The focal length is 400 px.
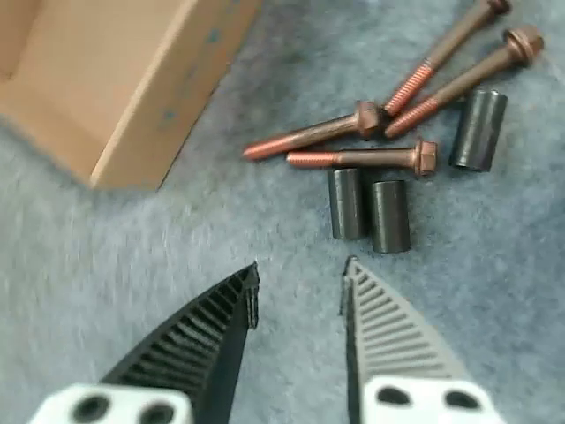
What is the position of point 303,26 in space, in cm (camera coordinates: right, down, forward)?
(1.1, -9.9, 21.5)

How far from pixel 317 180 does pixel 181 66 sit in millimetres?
89

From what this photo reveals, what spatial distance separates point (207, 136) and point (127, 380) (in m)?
0.172

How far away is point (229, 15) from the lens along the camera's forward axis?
0.666ft

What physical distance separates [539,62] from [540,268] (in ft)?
0.306

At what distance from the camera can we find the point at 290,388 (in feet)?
0.732

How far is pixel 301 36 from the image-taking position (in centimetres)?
21.5

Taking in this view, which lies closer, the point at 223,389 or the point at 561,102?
the point at 223,389

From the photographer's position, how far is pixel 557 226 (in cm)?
18.0

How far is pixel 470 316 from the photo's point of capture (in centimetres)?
19.3

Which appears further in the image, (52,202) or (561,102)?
(52,202)

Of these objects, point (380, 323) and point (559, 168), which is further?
point (559, 168)

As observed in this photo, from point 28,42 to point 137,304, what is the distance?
192 mm

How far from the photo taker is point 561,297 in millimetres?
180

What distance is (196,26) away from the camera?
187 millimetres

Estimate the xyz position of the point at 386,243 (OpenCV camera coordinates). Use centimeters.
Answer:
(4.9, 1.5, 18.8)

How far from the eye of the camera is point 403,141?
0.200 metres
